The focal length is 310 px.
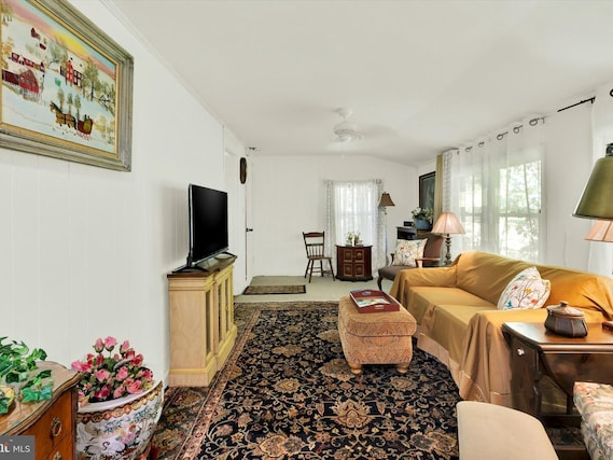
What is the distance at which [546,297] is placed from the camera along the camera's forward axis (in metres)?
2.17

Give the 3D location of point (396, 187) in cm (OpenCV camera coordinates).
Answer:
(192, -89, 654)

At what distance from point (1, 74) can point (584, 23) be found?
2747 millimetres

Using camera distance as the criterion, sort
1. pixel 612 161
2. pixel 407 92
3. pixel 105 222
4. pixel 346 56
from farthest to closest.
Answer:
pixel 407 92 → pixel 346 56 → pixel 105 222 → pixel 612 161

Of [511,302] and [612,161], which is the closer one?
[612,161]

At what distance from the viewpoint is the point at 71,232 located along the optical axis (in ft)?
4.62

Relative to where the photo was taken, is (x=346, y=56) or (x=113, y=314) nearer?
(x=113, y=314)

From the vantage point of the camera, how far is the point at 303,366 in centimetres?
260

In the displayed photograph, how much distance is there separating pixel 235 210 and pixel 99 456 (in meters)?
3.78

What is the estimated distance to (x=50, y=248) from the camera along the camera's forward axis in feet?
4.22

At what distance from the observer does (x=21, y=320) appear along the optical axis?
1156mm

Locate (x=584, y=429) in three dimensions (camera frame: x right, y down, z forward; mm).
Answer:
(1155, 829, 1283)

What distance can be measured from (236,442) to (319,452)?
47 centimetres

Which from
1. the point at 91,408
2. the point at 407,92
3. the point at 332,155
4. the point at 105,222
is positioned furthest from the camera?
the point at 332,155

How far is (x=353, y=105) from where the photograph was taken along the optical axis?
3.25m

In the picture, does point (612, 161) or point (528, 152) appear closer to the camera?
point (612, 161)

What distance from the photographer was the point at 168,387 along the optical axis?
7.57 feet

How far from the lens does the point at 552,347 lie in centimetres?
152

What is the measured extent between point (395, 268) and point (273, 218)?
9.30 ft

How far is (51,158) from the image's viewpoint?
4.28 ft

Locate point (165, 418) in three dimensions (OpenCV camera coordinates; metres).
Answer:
(-0.90, 1.20, 1.94)

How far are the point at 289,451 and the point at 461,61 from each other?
9.19ft

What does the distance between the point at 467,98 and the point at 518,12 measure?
1280 mm
